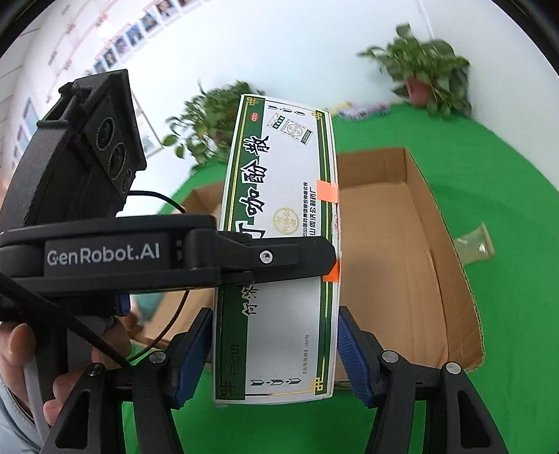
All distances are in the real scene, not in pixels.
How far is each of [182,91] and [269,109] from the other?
1.330 m

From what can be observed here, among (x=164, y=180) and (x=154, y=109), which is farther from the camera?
(x=164, y=180)

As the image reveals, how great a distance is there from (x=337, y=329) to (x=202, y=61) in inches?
53.89

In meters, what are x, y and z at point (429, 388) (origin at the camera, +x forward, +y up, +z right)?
(0.058, -0.059, 0.058)

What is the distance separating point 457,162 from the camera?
40.2cm

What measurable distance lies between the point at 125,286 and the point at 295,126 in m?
0.133

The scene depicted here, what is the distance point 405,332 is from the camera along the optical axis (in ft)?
0.639

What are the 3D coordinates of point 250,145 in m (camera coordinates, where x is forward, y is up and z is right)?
(0.132, 0.049, -0.017)

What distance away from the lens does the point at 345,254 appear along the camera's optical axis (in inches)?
12.13

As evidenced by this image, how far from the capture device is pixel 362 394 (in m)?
0.066

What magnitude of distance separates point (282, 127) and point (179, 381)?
0.146 m

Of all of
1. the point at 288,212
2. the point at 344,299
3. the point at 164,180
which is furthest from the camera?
the point at 164,180

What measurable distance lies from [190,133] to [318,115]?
1.153 metres

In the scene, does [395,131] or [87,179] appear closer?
[87,179]

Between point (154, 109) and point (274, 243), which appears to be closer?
point (274, 243)

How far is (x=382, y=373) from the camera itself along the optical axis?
0.068 metres

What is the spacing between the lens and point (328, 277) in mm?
115

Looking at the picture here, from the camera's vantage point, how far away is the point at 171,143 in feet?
3.017

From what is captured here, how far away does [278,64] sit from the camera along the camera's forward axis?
943mm

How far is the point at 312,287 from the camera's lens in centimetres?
11.2

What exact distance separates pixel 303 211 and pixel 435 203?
0.630 ft

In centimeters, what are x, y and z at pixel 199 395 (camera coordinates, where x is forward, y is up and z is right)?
(21.3, -20.1, -9.7)

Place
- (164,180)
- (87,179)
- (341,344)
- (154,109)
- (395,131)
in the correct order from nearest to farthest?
(87,179)
(341,344)
(395,131)
(154,109)
(164,180)
